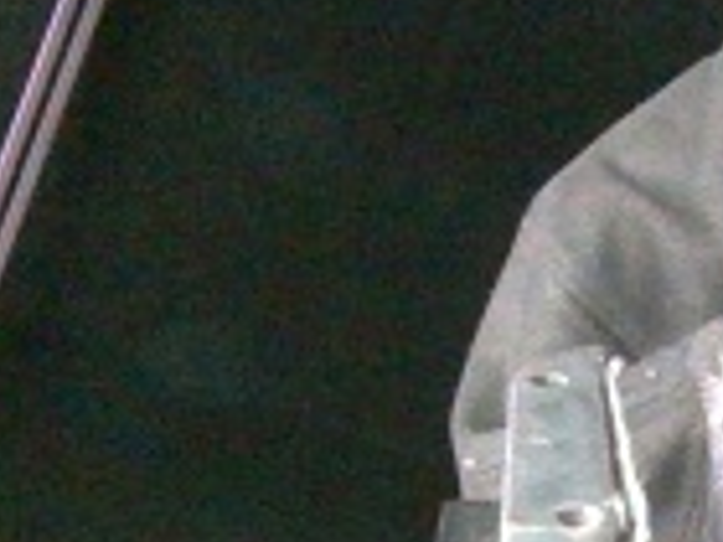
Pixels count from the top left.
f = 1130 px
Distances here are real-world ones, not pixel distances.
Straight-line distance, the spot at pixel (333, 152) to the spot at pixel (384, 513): forty-two centimetres.
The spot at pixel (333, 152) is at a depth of one hundred twenty-four centimetres.
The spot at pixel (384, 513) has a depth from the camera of one hundred thirty-one centimetres.
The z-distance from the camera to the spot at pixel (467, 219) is one hundred twenty-eight centimetres.
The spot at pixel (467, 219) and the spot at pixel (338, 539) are forty centimetres apart.
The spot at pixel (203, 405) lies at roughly one hundred twenty-five centimetres from the camera.
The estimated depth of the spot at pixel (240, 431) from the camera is one hundred twenty-seven centimetres.
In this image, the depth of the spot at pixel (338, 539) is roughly one hundred thirty-one centimetres.
